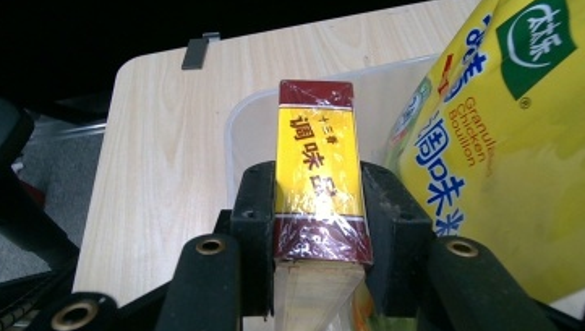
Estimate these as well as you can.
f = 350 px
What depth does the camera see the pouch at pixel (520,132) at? 0.101 meters
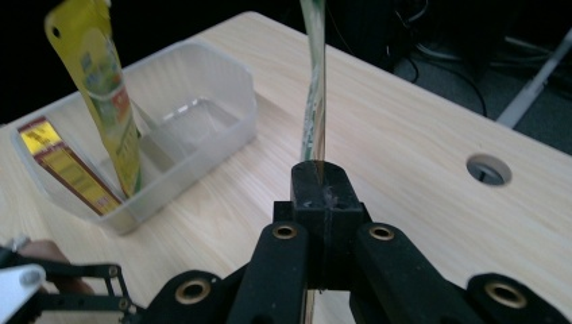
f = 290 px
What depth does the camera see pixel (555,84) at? 1.412 meters
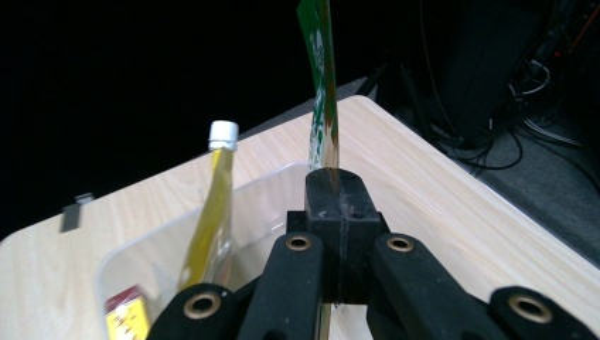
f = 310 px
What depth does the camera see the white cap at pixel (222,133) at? 0.227 meters
